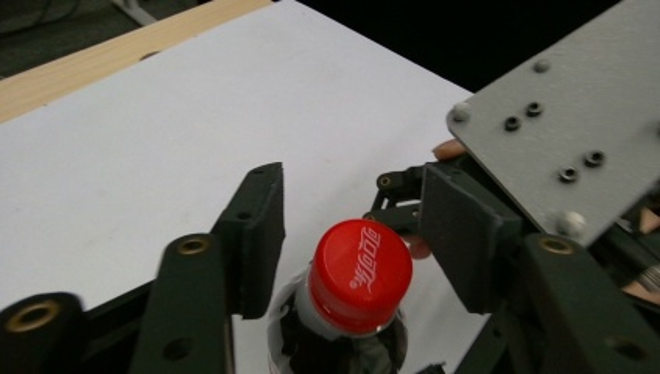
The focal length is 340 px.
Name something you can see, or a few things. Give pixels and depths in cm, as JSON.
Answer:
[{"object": "red cap", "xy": [358, 273], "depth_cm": 10.3}]

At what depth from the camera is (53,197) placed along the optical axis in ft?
0.97

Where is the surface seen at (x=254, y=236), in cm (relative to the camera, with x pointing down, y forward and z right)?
(1.1, 7.8, -1.7)

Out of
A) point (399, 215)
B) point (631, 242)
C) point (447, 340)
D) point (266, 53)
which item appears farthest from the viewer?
point (266, 53)

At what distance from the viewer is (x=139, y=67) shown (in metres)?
0.41

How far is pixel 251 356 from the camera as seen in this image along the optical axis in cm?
24.7

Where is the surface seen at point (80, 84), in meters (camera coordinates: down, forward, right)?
(-0.118, 0.388, -0.288)

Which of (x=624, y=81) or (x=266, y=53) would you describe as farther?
(x=266, y=53)

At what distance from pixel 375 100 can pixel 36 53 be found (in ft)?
4.17

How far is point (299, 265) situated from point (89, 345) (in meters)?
0.23

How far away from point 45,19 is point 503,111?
5.421ft

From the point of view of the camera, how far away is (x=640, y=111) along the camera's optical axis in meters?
0.09

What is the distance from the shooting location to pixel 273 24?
50.8cm

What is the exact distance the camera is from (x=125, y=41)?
44.7 cm

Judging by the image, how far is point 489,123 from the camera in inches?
4.25

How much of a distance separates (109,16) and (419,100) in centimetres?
139.3

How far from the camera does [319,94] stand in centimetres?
42.9

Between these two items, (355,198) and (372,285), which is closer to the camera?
(372,285)
